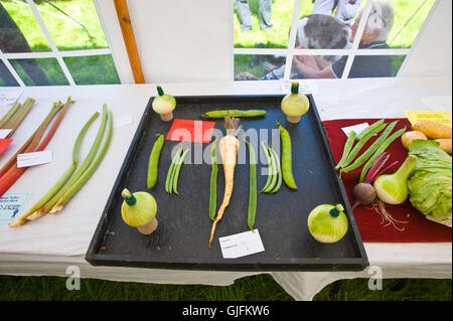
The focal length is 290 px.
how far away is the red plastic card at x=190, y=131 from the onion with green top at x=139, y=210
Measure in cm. About 39.9cm
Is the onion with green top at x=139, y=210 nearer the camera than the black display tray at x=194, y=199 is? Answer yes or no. Yes
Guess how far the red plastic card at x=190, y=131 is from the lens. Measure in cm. About 95.9cm
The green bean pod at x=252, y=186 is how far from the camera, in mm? About 783mm
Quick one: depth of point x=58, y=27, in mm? About 1148mm
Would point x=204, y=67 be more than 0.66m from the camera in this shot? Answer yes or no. Yes
